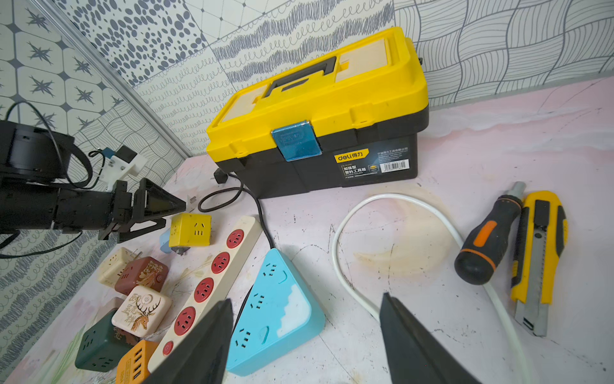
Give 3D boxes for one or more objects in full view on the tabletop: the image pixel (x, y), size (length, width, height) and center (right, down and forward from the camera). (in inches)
1. black orange screwdriver: [484, 247], [5.8, 1.2, 1.6], [8.6, 1.6, 9.8] in
2. yellow utility knife: [541, 239], [5.9, 1.4, 0.8], [9.5, 2.5, 9.1] in

